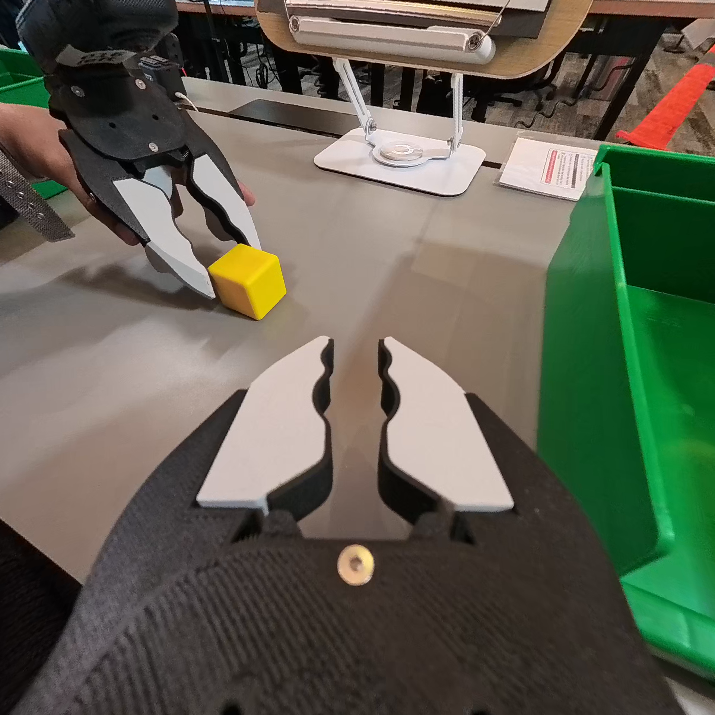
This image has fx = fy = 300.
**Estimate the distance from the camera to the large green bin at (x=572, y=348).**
~0.174 m

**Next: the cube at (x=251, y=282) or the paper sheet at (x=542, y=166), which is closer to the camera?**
the cube

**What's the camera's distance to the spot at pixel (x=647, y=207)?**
~0.237 m

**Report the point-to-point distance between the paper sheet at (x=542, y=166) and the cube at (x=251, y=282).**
~0.459 m

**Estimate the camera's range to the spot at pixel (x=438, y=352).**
~0.240 m

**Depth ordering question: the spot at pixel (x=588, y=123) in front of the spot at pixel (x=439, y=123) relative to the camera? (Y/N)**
N

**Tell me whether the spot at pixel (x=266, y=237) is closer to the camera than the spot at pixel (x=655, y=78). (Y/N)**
Y

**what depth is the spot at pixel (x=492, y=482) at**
~0.069 m

